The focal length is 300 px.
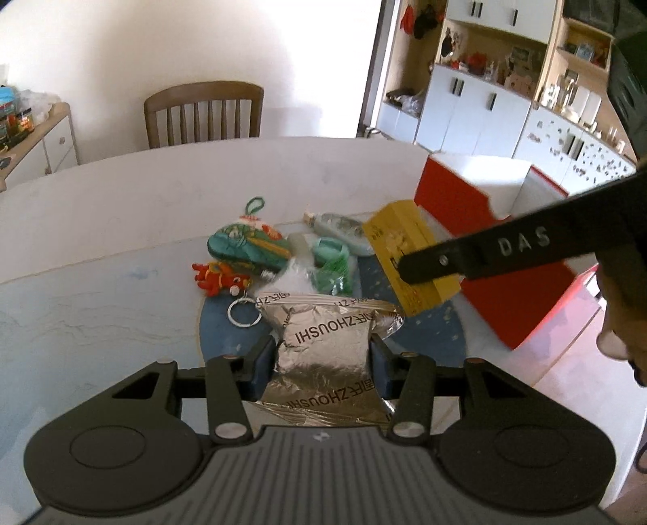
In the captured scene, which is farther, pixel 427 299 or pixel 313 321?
pixel 427 299

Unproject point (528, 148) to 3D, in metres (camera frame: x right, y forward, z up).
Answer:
(1.410, 1.582, 0.821)

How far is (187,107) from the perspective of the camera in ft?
3.084

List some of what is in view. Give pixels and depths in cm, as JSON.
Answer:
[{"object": "round blue mat", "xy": [437, 327], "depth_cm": 27.2}, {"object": "yellow box", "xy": [395, 233], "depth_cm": 18.8}, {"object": "shiny silver foil packet", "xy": [327, 347], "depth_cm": 13.8}]

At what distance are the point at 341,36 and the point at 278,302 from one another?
1331mm

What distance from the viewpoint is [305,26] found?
3.051 ft

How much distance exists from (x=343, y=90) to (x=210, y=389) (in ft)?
4.681

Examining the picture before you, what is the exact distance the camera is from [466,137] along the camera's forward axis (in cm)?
203.9

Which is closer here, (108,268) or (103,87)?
(108,268)

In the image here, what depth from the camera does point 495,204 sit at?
17.60 inches

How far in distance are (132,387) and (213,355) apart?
0.499 feet

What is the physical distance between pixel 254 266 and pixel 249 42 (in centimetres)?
109.6

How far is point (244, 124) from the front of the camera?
3.533 ft

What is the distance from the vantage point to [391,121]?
278.4 cm

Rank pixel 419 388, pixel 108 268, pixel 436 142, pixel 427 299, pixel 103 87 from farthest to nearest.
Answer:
pixel 436 142 → pixel 103 87 → pixel 108 268 → pixel 427 299 → pixel 419 388

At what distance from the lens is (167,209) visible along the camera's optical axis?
0.352m

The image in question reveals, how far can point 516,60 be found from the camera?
5.268 feet

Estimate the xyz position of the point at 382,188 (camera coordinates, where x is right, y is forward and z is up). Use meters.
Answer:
(0.098, 0.464, 0.128)
